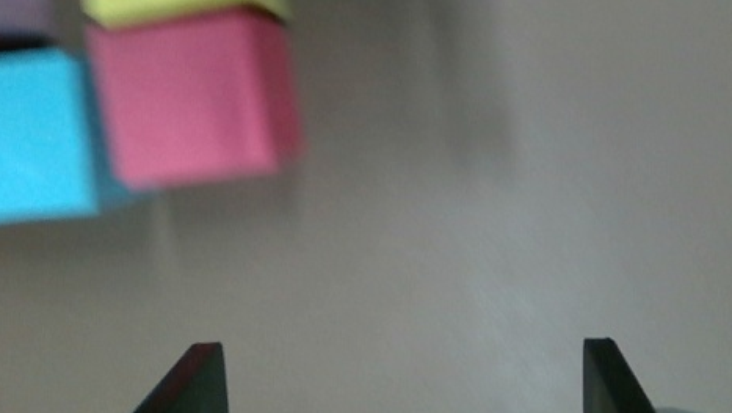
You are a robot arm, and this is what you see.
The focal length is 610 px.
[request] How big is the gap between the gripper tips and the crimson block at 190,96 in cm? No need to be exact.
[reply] 14cm
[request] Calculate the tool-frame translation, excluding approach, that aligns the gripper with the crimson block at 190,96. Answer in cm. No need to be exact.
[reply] 9cm left, 6cm up
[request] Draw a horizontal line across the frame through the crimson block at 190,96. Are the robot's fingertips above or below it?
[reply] below
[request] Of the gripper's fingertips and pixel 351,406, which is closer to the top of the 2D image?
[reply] the gripper's fingertips
